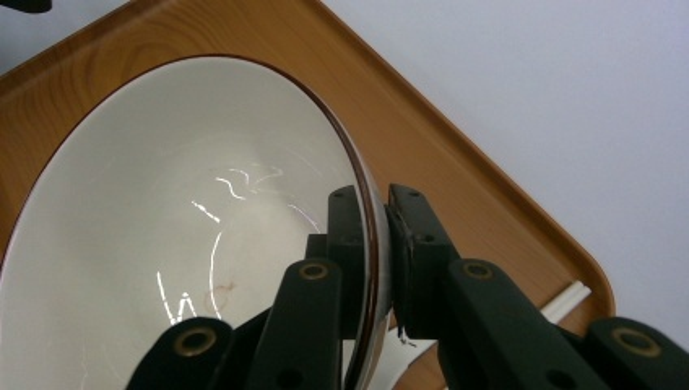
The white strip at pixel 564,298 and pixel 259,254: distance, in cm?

~15.9 cm

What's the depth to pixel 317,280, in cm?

~6.8 cm

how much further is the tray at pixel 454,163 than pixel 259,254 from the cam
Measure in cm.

~2.9 cm

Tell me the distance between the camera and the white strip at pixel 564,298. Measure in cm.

~17.9 cm

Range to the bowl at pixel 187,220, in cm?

~17.7 cm

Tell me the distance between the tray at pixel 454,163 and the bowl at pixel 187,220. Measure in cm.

~15.4 cm

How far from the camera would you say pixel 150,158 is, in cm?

~16.0 cm

